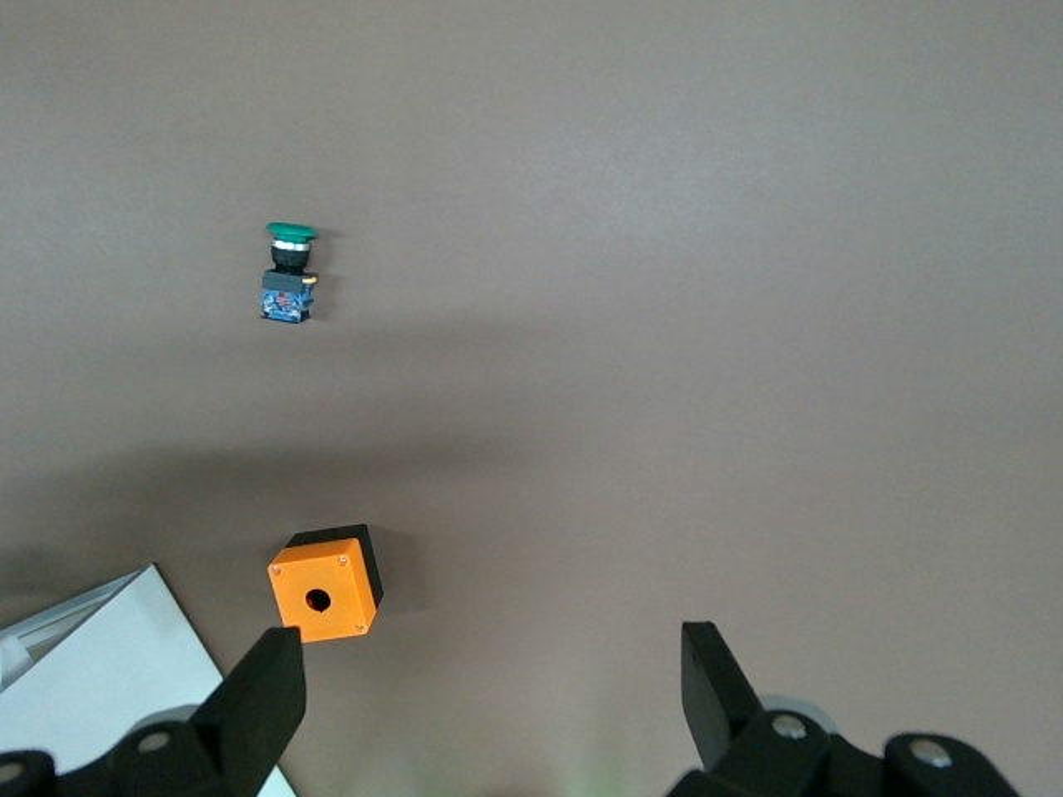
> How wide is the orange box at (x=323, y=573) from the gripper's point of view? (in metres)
0.092m
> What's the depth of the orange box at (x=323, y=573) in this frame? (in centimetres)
54.6cm
